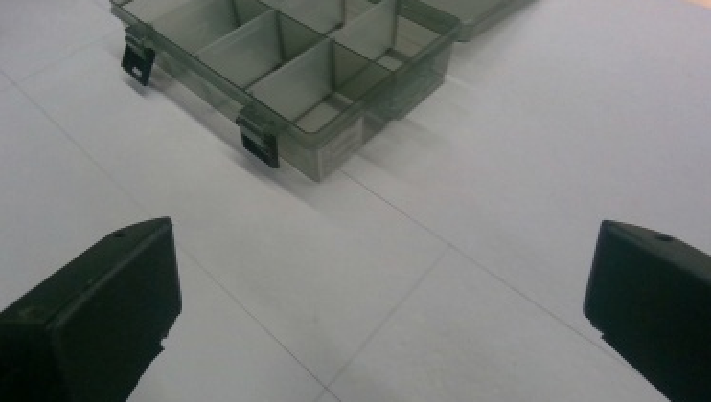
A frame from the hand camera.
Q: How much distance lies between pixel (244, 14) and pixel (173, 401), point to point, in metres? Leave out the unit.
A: 0.24
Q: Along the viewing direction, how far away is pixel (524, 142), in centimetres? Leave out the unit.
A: 25
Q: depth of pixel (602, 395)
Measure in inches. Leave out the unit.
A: 7
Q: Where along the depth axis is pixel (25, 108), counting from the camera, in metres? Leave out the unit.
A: 0.27
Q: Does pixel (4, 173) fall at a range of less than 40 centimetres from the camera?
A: Yes.
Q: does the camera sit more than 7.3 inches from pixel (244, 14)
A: Yes.
